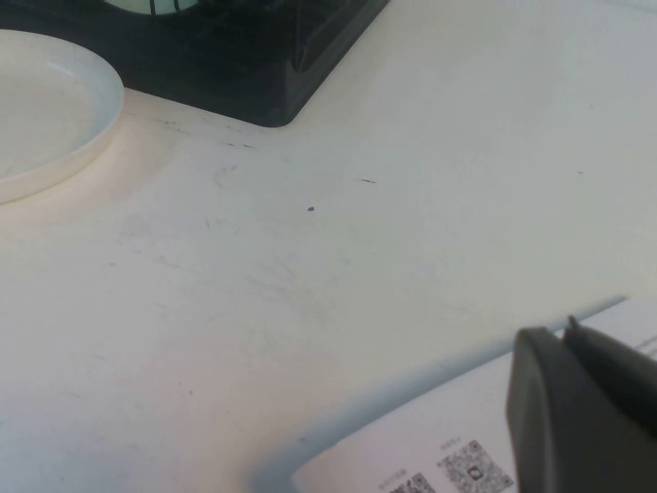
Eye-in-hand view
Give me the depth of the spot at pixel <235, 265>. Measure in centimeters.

30.6 cm or so.

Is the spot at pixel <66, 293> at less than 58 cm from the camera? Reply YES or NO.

YES

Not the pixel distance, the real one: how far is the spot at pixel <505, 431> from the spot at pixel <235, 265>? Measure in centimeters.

Straight line: 14.6 cm.

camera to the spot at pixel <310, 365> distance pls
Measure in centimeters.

I'd say 26.4 cm.

